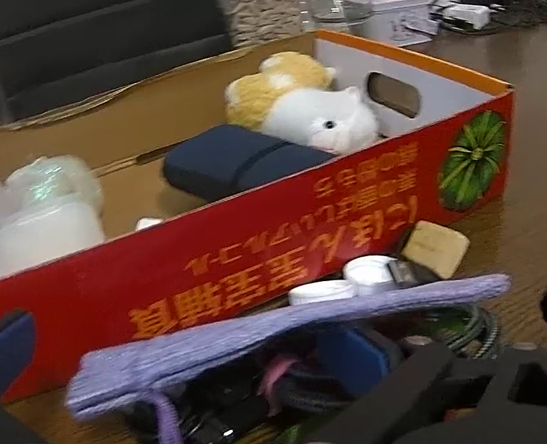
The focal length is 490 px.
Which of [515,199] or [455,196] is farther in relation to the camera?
[515,199]

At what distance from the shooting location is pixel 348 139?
0.33 meters

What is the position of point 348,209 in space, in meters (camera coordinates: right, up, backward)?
(0.035, 0.005, -0.230)

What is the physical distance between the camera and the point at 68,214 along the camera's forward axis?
0.868 feet

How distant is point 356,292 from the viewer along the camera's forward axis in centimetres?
23.2

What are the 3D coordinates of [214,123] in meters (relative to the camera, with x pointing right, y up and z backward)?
(-0.051, 0.087, -0.427)

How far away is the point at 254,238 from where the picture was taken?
0.694ft

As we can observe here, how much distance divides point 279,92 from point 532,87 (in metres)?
0.28

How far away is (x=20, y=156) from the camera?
361 millimetres

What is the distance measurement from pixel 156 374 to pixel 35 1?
454 mm

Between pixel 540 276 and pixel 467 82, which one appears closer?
pixel 540 276

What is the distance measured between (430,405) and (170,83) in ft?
1.18

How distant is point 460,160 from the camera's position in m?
0.26

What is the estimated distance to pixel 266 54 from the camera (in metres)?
0.42

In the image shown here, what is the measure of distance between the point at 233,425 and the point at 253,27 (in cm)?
48.9

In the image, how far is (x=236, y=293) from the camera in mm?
223

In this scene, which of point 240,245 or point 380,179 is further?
point 380,179

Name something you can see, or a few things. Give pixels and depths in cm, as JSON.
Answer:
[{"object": "purple cloth pouch", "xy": [248, 339], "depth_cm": 14.9}, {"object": "red cardboard box", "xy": [248, 280], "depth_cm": 22.3}]
